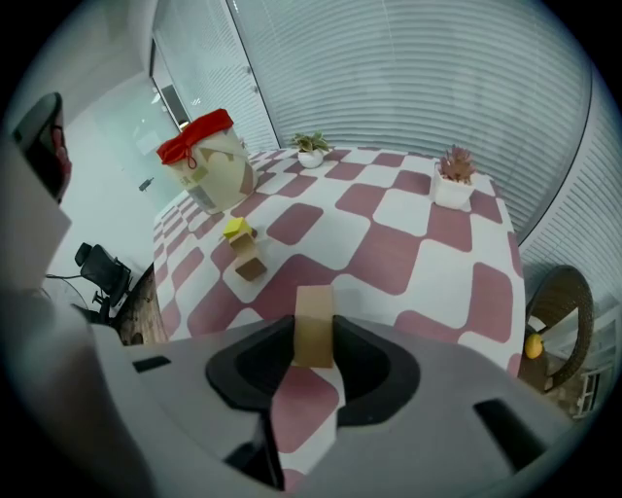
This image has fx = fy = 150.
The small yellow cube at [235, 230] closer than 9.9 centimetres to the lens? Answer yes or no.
No

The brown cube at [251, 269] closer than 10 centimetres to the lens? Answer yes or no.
No

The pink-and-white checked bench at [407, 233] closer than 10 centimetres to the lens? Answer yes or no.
No

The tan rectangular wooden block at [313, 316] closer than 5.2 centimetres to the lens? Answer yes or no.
No

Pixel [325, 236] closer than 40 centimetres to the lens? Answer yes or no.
Yes

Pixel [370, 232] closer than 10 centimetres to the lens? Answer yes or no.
No

